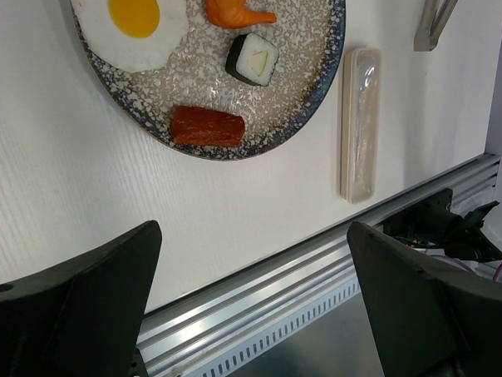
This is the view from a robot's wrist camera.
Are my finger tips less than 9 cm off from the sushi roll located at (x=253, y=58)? No.
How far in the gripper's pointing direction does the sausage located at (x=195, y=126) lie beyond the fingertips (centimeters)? 14.9 cm.
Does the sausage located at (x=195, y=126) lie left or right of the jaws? Left.
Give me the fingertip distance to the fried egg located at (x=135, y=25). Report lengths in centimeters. 20.2 cm.
